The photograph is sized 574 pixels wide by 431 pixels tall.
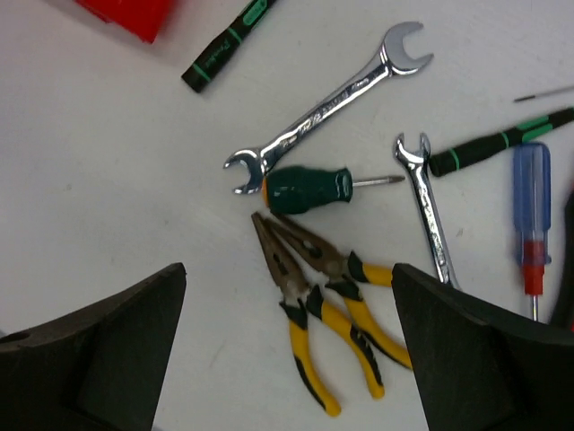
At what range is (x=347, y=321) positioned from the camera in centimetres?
25.7

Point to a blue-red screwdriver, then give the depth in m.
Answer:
[531, 197], 0.236 m

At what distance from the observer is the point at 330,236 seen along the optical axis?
262 millimetres

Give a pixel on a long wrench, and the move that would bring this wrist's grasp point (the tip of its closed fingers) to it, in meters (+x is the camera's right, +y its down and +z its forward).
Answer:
(327, 99), offset (0.028, -0.108, 0.102)

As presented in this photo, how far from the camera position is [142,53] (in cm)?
26.3

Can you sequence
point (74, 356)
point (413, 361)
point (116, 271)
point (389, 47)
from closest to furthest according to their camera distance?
point (74, 356) → point (413, 361) → point (389, 47) → point (116, 271)

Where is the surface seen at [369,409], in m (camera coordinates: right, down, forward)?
(0.061, 0.149, 0.273)

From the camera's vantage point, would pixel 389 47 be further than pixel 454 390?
Yes

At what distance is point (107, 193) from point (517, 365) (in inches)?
11.34

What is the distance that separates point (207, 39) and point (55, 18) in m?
0.12

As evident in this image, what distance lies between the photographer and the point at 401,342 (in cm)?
26.4

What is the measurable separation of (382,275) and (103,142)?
0.769 ft

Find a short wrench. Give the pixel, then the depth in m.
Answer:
(429, 220), 0.251 m

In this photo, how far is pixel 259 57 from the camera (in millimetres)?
254

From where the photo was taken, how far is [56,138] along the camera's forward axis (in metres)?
0.28

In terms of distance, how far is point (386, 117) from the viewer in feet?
0.81

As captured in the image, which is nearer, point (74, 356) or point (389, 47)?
point (74, 356)

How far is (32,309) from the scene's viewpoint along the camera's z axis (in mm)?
299

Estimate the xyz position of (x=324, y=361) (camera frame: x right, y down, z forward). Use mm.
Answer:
(25, 111, 273)

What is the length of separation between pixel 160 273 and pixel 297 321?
0.15 meters
